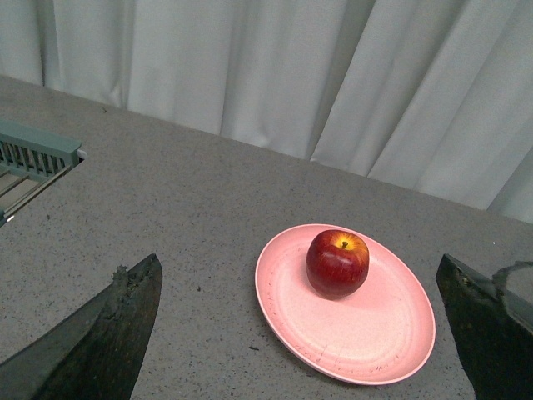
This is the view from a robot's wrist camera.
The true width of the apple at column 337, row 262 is 7 cm.
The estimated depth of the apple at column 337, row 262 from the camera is 38 cm.
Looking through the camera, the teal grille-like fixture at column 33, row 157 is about 58 cm away.
